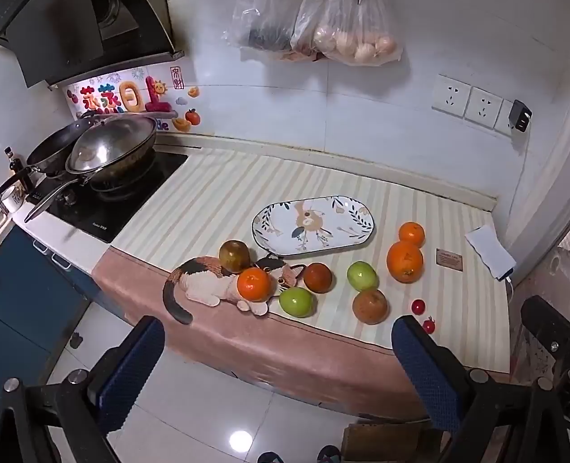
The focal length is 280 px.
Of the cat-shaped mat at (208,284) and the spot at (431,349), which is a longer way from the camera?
cat-shaped mat at (208,284)

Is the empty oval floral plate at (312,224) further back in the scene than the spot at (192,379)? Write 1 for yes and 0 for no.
0

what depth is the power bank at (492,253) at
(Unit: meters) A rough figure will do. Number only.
0.56

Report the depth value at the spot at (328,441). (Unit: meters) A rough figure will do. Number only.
0.89

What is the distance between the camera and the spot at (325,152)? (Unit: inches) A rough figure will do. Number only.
30

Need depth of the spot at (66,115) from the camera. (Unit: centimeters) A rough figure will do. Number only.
97

